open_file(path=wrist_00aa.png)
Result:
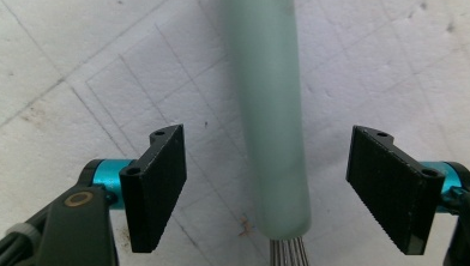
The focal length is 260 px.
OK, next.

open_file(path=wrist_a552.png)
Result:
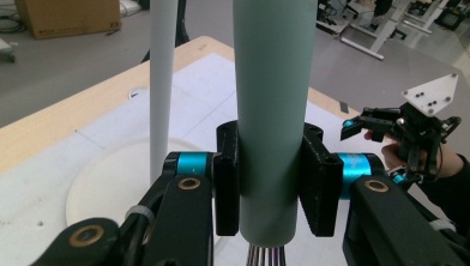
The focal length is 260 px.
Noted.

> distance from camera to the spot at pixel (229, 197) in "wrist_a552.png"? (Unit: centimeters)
~8.0 centimetres
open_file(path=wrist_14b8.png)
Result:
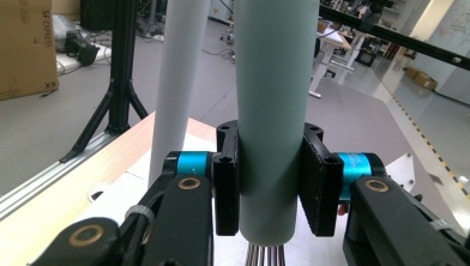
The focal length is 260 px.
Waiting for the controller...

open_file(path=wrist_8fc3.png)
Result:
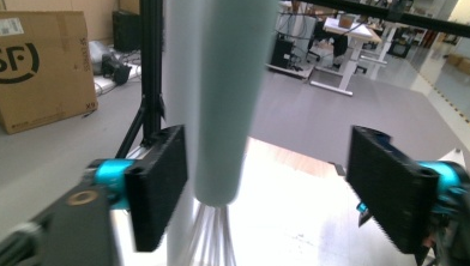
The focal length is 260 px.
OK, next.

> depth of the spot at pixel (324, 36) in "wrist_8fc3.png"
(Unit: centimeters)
~344.4 centimetres
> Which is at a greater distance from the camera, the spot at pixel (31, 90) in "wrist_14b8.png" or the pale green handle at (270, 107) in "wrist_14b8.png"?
the spot at pixel (31, 90) in "wrist_14b8.png"
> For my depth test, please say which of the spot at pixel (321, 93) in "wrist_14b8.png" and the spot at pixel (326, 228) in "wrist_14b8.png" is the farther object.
the spot at pixel (321, 93) in "wrist_14b8.png"
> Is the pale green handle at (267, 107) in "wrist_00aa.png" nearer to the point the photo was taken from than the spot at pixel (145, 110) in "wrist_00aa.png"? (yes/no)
yes
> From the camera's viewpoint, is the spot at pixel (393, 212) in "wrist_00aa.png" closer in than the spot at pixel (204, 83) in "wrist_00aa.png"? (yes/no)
yes
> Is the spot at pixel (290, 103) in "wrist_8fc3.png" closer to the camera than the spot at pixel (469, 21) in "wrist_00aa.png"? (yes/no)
no
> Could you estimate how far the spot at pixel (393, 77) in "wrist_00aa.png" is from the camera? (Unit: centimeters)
~10.3 centimetres
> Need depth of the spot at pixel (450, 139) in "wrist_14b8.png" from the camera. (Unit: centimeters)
~327.1 centimetres
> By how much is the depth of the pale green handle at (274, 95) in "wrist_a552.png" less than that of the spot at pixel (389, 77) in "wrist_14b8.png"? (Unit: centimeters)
491.5 centimetres
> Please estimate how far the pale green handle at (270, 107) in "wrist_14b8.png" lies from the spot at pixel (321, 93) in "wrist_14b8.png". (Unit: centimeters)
~343.2 centimetres
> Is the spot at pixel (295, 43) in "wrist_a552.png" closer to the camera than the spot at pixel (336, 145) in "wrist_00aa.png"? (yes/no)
yes
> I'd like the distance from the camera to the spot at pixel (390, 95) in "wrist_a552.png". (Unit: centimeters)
~220.7 centimetres
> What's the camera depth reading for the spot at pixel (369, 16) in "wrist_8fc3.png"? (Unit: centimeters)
~102.5 centimetres
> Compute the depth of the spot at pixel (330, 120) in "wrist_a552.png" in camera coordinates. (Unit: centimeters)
~60.0 centimetres
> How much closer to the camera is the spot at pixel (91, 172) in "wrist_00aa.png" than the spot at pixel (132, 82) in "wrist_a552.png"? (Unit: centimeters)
46.1 centimetres
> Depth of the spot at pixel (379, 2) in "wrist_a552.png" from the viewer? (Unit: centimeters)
~329.8 centimetres
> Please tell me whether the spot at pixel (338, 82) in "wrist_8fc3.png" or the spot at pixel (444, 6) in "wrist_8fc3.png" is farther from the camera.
the spot at pixel (444, 6) in "wrist_8fc3.png"
